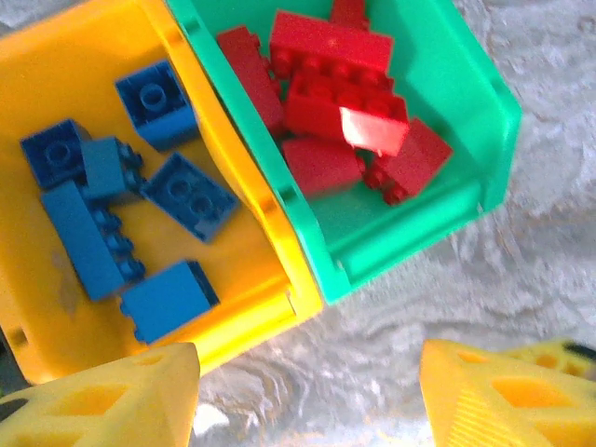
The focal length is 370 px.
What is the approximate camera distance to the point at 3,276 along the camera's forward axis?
0.148 metres

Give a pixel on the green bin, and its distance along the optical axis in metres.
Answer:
(419, 234), 0.203 metres

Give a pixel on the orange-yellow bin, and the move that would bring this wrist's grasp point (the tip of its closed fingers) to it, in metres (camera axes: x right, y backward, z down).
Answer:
(243, 321), offset (-0.031, -0.094, 0.015)

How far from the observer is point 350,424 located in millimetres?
225

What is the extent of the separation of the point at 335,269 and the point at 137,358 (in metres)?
0.116

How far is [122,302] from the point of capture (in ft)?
0.642

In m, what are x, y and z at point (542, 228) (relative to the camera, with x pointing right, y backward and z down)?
(0.162, -0.245, 0.003)

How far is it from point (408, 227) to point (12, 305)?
0.601 ft

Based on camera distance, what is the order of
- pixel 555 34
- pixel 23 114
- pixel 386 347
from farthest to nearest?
pixel 555 34 → pixel 386 347 → pixel 23 114

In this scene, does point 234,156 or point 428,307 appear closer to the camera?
point 234,156

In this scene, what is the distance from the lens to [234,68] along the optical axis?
0.675 ft

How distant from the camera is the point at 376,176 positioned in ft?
0.693

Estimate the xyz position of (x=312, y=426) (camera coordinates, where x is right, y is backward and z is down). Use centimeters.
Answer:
(0.6, -22.4, 12.5)

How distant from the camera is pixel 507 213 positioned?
9.63 inches

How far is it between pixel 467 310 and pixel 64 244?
0.242 metres

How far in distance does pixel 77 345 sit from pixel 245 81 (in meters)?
0.159

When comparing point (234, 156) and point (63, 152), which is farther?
point (63, 152)

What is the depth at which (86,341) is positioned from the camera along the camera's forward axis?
0.176 m

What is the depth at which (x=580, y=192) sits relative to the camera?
0.249m
